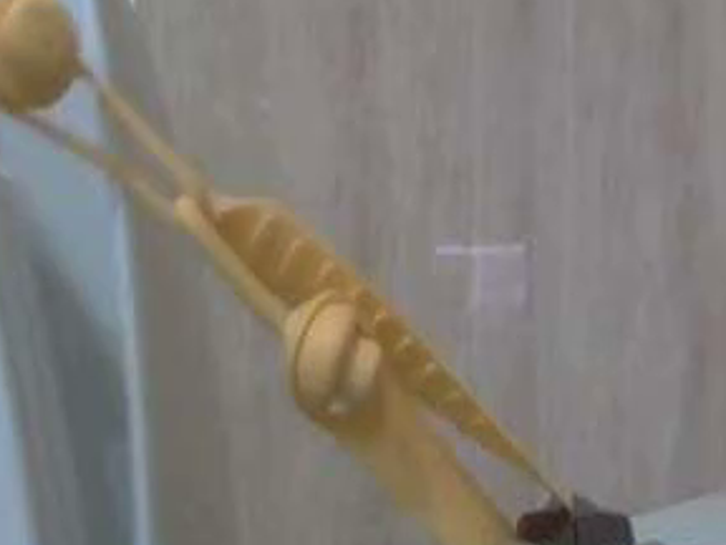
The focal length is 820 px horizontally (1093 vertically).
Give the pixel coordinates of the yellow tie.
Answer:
[326,351]

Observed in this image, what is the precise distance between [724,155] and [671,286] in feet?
0.30

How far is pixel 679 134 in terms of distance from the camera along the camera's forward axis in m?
0.63

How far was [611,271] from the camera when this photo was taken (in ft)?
2.08

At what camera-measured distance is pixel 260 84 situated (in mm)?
686

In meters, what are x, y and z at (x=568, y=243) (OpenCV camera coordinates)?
(0.164, -0.018, 0.637)

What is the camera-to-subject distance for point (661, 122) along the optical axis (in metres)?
0.63

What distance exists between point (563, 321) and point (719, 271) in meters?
0.13

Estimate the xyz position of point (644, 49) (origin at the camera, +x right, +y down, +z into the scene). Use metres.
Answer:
(0.227, -0.138, 0.635)

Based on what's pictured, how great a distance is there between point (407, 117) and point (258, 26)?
0.13 meters

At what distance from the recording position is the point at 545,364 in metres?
0.63

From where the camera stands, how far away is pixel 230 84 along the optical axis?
693 mm

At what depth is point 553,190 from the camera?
2.098ft

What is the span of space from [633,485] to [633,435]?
144 mm

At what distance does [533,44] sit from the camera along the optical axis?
2.123 feet
